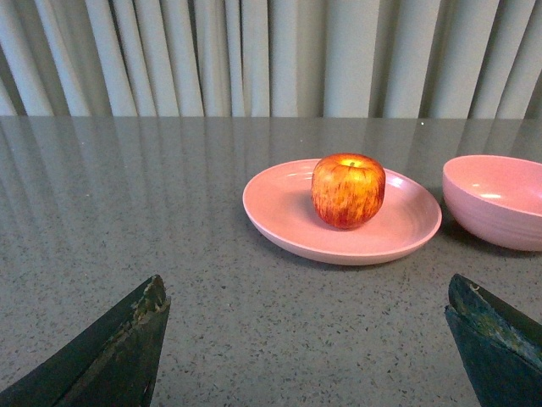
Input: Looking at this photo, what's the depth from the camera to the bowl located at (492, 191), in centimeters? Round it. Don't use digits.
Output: thirty-seven centimetres
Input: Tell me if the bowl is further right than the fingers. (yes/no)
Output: yes
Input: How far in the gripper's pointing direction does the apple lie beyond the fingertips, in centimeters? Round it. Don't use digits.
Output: nineteen centimetres
